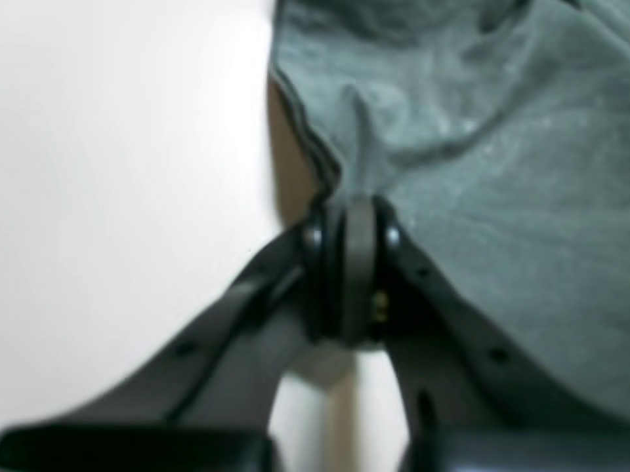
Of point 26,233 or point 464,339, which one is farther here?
point 26,233

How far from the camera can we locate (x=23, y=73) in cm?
12.2

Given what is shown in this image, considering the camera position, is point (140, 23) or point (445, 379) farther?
point (140, 23)

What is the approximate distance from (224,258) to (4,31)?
10.2 centimetres

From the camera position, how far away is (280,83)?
0.134 metres

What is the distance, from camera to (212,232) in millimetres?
125

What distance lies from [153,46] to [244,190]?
0.197ft

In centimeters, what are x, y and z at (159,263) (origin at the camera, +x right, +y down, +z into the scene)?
(-5.0, 0.9, 12.1)

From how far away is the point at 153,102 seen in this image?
5.02 inches

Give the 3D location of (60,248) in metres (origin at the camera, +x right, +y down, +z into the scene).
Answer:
(-0.078, 0.004, 0.116)

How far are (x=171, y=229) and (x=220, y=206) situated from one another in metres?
0.017

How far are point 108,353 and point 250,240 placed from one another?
5.5 cm

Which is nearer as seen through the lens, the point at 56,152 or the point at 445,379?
the point at 445,379

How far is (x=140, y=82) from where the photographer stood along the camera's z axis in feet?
0.419

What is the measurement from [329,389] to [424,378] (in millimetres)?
58

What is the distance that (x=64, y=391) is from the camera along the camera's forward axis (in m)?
0.111

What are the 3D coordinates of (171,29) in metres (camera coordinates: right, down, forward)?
(-0.051, -0.074, 0.132)

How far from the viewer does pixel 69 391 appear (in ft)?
0.366

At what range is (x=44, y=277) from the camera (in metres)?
0.114

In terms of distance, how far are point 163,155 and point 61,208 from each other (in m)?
0.035

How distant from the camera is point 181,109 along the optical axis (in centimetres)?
12.9
